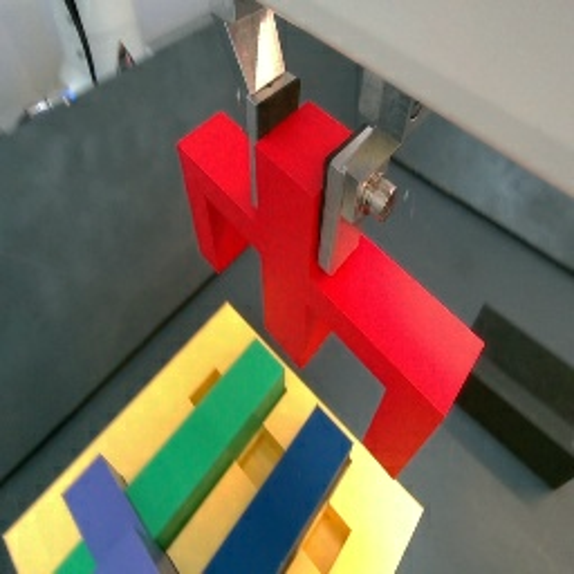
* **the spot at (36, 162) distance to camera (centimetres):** 34.2
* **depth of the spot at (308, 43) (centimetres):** 53.3
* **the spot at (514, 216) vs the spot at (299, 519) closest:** spot at (299, 519)
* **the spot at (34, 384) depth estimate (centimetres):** 34.3
